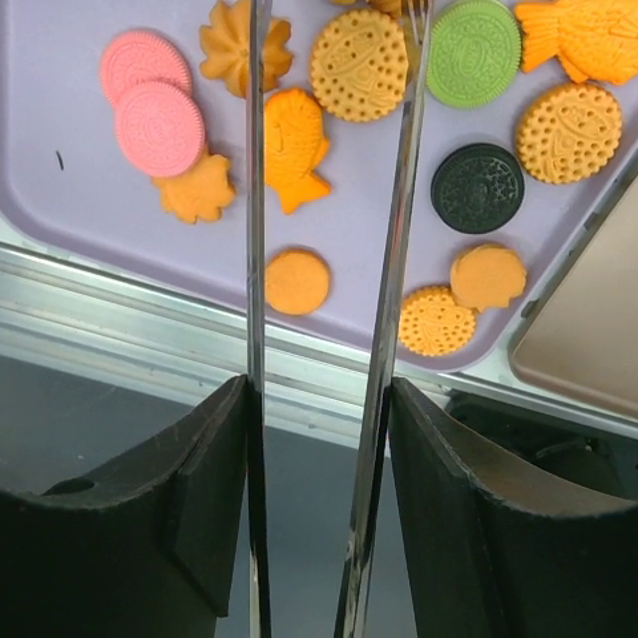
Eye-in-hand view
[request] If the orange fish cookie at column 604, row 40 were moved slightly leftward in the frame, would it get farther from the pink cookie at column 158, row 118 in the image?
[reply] No.
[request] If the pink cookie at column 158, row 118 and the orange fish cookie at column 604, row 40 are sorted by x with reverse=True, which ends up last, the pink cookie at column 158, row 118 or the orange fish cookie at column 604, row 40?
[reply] The pink cookie.
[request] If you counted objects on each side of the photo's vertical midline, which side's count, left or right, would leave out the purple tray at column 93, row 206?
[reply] Right.
